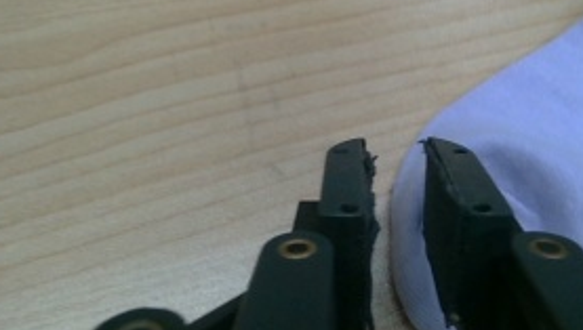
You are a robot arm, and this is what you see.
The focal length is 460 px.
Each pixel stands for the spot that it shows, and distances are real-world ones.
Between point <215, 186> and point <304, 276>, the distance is 0.068 m.
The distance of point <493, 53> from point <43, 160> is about 0.140 m.
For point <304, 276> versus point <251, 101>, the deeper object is point <251, 101>.
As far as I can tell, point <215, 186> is 0.129 m from the camera.
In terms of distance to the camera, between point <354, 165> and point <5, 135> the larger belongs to point <5, 135>.
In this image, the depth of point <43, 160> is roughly 0.135 m.
